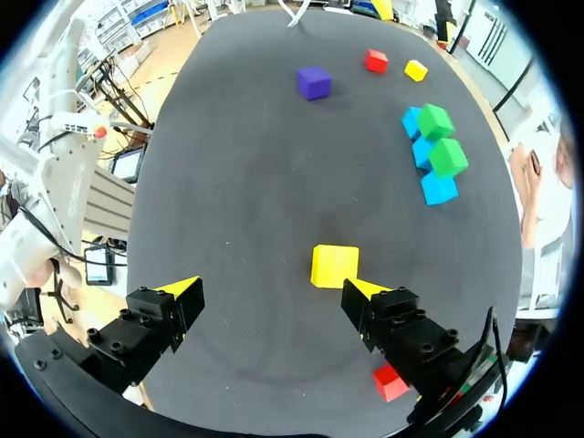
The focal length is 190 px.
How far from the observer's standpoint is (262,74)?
22.2cm

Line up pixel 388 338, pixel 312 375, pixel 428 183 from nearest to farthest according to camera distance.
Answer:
1. pixel 388 338
2. pixel 312 375
3. pixel 428 183

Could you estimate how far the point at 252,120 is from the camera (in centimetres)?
19.8

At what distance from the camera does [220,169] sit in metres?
0.184

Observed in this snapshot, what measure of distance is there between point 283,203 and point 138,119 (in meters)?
1.720

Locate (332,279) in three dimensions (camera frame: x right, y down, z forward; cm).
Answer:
(3.7, 4.7, 12.4)

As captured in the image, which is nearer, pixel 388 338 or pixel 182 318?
pixel 388 338

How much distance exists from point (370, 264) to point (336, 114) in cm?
16.6

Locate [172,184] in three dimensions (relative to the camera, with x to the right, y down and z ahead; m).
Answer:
(-0.115, -0.029, 0.183)

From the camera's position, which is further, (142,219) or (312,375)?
(142,219)

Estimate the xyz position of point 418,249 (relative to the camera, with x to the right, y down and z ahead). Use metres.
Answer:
(0.139, 0.037, 0.154)

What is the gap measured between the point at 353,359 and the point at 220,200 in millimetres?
199

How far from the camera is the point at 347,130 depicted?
0.190 metres

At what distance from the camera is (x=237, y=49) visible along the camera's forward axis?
24.8 cm

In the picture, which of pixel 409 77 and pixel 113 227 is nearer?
pixel 409 77

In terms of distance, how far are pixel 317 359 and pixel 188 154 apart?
24.6 centimetres

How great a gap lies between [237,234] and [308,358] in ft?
0.432

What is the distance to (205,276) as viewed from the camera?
0.518 feet

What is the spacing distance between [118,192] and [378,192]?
0.587 metres

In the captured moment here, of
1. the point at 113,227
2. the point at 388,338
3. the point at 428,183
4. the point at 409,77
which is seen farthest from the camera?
the point at 113,227

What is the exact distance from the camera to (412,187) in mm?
170

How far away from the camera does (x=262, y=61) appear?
23.2cm

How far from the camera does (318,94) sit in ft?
0.647
